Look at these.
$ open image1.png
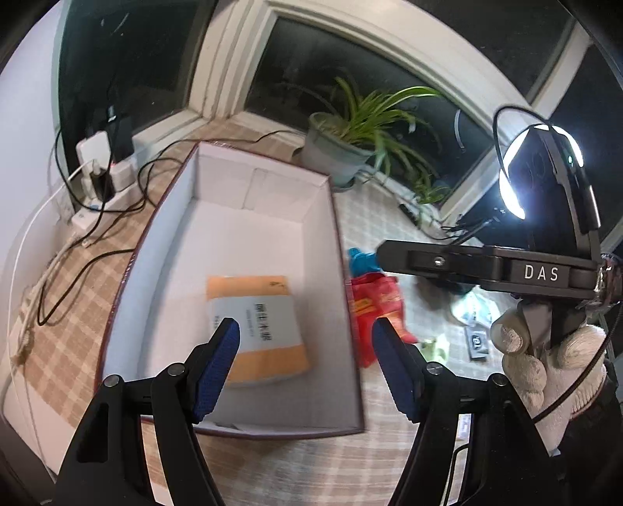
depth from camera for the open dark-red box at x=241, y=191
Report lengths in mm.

332

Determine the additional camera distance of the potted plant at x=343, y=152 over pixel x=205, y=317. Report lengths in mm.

163

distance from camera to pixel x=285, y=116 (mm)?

543

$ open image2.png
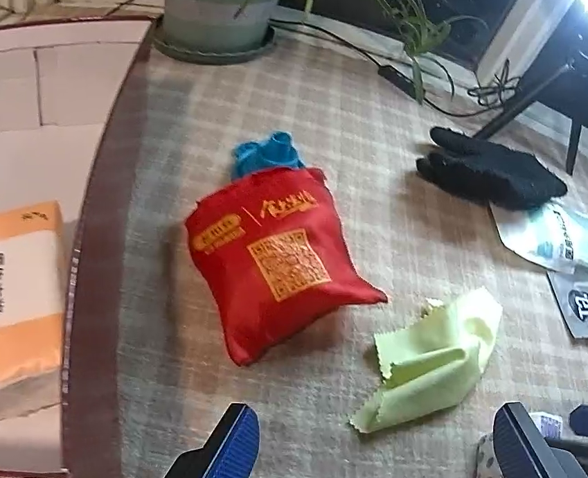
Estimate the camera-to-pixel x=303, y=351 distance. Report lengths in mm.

251

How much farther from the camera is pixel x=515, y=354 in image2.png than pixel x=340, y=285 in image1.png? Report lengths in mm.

63

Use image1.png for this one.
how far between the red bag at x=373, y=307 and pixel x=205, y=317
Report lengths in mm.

203

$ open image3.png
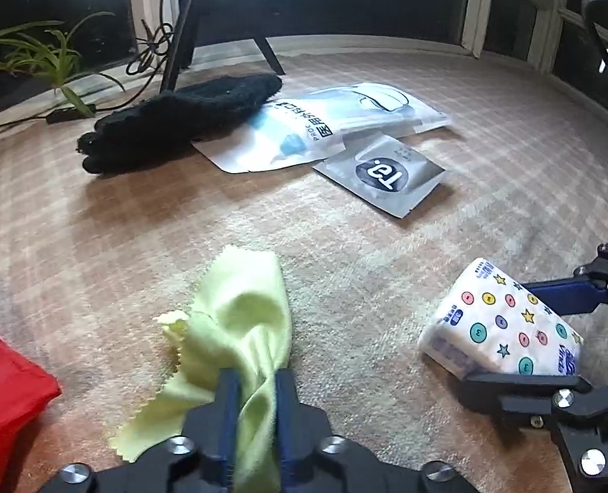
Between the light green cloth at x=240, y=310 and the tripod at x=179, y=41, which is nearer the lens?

light green cloth

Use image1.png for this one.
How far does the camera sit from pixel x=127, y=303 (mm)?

142

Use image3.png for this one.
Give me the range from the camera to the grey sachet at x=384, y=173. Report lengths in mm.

234

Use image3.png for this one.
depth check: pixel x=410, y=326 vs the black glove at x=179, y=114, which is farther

black glove at x=179, y=114

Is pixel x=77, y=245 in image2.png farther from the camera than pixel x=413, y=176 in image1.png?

Nope

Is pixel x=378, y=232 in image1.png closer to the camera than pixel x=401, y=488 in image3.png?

Nope

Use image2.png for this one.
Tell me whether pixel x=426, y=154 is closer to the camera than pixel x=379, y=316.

Nope

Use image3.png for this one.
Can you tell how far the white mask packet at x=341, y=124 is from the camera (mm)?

260

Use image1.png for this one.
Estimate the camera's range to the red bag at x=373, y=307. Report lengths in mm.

291

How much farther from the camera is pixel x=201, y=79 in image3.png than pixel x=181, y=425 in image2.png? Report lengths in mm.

192

